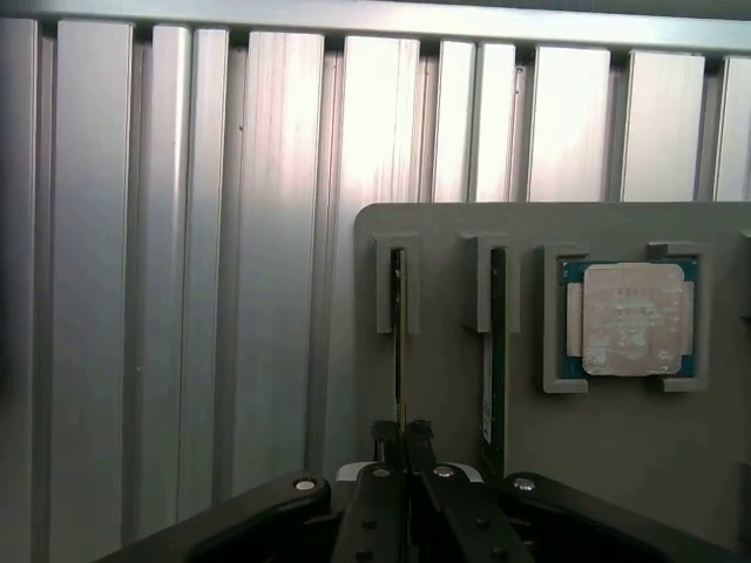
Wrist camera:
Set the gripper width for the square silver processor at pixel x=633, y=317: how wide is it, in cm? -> 4.3
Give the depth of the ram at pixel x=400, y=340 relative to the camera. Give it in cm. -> 16.4
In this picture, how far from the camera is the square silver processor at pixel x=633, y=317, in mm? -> 175
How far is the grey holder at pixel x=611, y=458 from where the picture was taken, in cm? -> 19.0
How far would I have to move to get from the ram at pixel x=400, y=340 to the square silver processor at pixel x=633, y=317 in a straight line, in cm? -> 9.0
